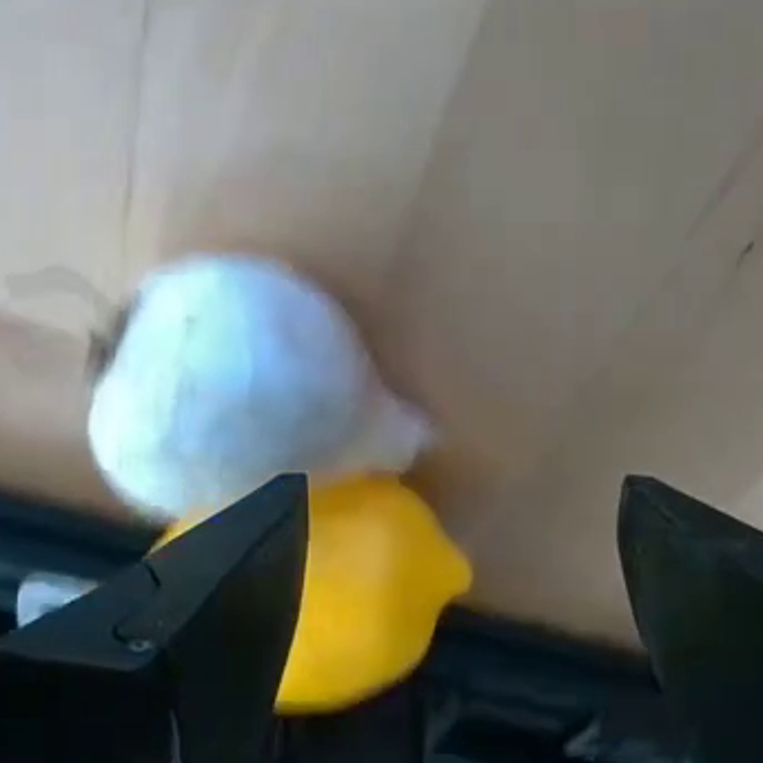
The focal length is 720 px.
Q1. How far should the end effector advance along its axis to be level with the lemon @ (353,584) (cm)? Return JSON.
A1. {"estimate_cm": 1.8}

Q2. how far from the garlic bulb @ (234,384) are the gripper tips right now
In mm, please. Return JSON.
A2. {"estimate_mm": 40}

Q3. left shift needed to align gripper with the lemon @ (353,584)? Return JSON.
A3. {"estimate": true}

